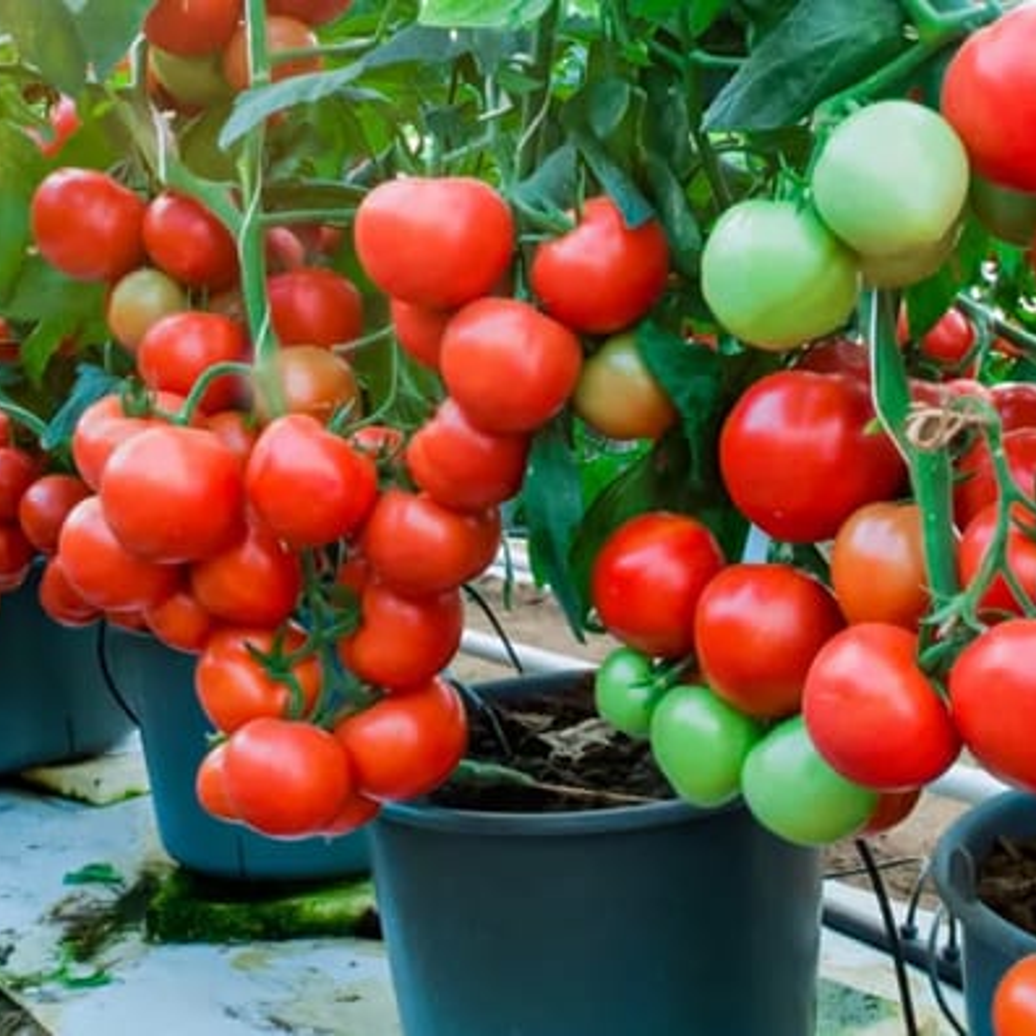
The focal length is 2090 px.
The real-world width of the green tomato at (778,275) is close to 0.06 m.
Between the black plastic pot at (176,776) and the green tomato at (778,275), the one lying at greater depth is the black plastic pot.
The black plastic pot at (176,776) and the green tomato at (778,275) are 1.15 m apart.
